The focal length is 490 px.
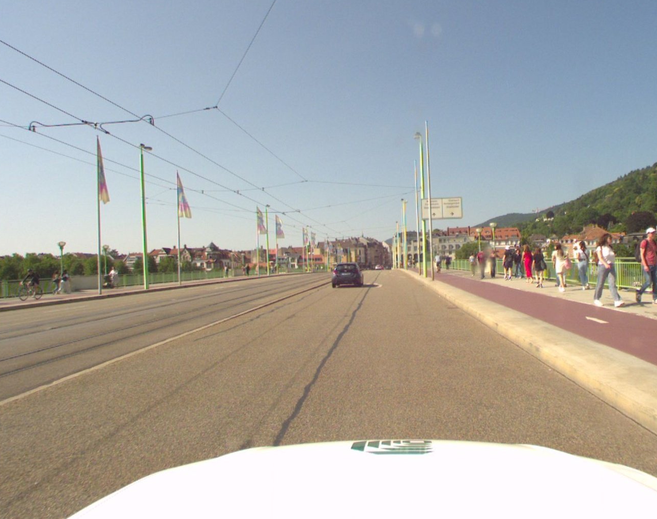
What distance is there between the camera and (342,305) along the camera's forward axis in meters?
16.4

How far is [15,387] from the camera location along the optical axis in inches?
264

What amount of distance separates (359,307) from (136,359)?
8071mm

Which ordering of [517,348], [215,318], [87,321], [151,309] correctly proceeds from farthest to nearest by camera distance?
[151,309], [87,321], [215,318], [517,348]

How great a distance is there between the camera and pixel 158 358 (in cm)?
820

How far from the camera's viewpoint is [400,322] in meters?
11.4

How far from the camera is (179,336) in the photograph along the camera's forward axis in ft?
34.6

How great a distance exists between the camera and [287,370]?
22.7 ft

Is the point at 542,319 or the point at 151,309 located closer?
the point at 542,319

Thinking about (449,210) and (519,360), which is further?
(449,210)

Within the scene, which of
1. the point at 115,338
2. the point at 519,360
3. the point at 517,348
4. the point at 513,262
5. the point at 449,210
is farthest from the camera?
the point at 449,210

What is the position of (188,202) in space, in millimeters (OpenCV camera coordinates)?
(-11894, -4909, 44697)

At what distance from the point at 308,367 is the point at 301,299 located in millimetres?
11968

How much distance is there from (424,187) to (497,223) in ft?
20.6

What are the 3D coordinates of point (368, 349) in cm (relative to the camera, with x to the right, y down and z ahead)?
(70, 148, 825)

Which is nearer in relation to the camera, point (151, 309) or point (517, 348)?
point (517, 348)

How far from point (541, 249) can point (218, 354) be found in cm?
1453

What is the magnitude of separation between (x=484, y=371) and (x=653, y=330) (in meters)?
3.34

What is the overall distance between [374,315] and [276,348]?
189 inches

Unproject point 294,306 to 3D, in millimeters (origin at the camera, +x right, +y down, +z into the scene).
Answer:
(-994, 1512, 16358)

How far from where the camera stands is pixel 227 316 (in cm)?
1395

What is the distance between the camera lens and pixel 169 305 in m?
19.0

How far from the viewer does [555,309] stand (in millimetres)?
10870
